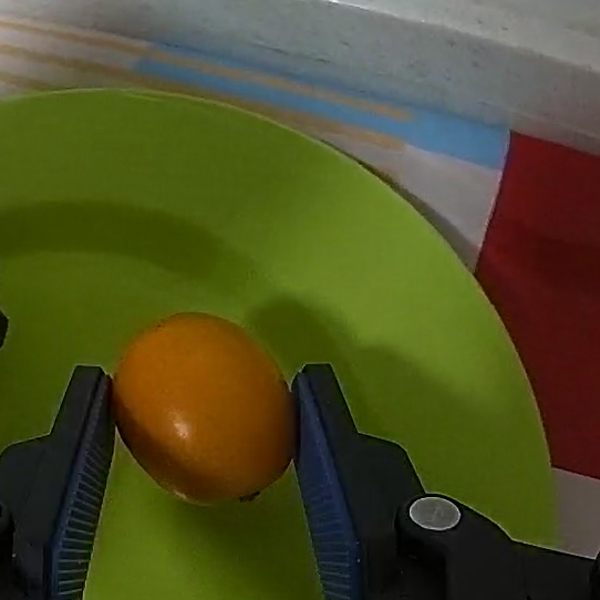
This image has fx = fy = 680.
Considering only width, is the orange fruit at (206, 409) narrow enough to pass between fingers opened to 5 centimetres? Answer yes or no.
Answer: yes
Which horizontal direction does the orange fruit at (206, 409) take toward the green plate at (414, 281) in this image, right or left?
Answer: right
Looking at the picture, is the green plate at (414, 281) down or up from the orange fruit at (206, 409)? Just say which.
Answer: up
